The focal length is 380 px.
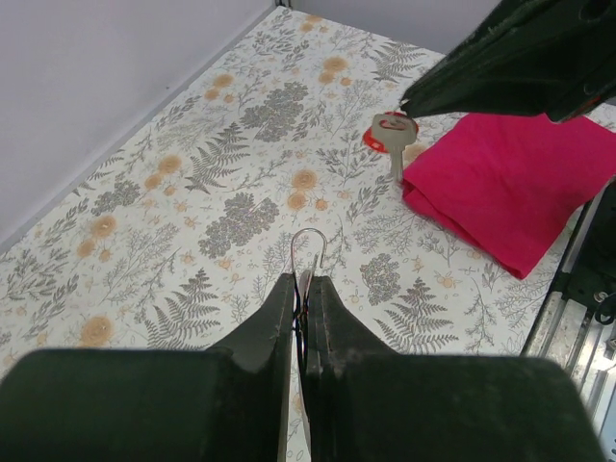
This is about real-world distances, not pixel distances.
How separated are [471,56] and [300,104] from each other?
539 millimetres

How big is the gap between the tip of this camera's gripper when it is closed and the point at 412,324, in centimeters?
35.3

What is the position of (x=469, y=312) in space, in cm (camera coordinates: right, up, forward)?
(19.7, -9.5, 46.3)

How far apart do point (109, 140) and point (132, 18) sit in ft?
0.69

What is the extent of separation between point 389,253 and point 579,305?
0.24m

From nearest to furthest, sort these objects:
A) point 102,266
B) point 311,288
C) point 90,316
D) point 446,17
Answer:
point 311,288 → point 90,316 → point 102,266 → point 446,17

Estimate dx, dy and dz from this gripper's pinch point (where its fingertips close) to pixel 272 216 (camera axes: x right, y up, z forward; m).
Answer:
(-0.053, 0.049, 0.414)

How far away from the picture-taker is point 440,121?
0.62 meters

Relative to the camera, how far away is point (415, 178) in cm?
53.8

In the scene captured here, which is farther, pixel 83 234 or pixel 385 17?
pixel 385 17

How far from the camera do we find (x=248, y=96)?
70.0 cm

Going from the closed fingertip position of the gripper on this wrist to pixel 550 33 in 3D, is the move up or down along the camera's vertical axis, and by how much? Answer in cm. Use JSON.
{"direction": "up", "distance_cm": 10.2}

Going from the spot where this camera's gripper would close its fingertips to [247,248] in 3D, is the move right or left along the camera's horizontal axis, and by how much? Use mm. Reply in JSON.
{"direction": "left", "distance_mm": 86}

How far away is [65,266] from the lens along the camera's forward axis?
1.838 ft

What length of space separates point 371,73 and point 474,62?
1.885ft

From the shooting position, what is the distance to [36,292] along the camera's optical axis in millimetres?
543

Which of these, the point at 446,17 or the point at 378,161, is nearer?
the point at 378,161

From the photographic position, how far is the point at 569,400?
0.102 feet

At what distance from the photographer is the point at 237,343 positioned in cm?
7.9

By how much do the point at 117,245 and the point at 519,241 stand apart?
57.3 centimetres

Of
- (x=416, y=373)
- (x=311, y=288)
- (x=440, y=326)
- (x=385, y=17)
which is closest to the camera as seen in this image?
(x=416, y=373)

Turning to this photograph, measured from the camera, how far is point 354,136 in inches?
24.55

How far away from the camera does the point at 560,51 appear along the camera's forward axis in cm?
17.2

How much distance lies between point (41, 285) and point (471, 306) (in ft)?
1.98

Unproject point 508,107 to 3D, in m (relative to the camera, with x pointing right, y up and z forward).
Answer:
(0.105, 0.068, 0.197)

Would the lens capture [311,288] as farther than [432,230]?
No

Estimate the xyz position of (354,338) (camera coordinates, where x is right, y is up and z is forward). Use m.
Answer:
(0.010, -0.023, 0.083)
